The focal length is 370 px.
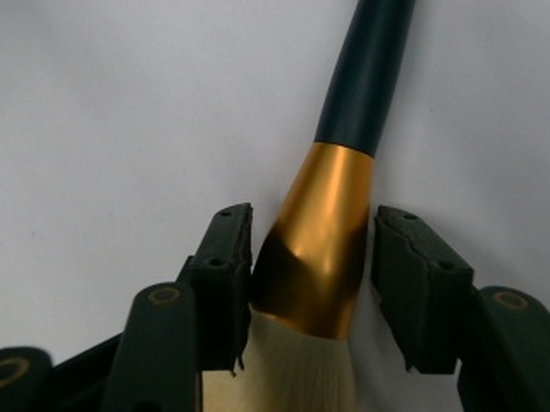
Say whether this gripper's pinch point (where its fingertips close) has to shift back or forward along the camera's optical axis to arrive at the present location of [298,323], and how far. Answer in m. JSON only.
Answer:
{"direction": "back", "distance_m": 0.034}

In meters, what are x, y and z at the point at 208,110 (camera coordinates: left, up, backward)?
(0.021, 0.030, -0.117)

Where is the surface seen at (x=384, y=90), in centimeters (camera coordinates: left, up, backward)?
(-2.4, 2.6, -8.3)

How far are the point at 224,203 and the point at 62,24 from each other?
8.4cm

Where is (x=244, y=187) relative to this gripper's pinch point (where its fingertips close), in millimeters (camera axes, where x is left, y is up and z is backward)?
(18, 14, -4)

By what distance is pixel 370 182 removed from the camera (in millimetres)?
84

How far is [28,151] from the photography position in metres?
0.130

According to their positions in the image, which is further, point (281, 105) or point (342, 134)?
point (281, 105)

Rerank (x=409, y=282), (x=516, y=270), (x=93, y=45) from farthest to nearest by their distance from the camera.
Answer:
(x=93, y=45) > (x=516, y=270) > (x=409, y=282)

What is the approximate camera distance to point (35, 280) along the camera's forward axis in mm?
131

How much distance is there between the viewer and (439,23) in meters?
0.105

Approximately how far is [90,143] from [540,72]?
13.7cm

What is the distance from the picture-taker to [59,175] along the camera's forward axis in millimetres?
128

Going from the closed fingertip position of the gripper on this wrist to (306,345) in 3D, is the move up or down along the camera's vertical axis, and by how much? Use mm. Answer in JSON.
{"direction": "down", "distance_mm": 20}

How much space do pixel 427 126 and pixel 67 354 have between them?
14.0cm

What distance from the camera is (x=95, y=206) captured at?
0.412 feet

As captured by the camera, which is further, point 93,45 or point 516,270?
point 93,45

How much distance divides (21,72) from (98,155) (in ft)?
0.139

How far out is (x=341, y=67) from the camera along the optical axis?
0.085 meters

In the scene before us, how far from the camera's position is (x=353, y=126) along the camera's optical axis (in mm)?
82

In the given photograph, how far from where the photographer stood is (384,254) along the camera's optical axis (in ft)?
0.273

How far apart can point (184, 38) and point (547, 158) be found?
11.2cm

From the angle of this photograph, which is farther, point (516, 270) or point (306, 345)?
point (516, 270)

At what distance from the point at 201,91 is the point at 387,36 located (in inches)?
2.34

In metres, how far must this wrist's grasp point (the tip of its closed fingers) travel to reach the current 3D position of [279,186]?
0.017

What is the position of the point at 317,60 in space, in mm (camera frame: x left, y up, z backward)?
(-13, 43, -111)

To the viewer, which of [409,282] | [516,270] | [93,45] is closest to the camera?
[409,282]
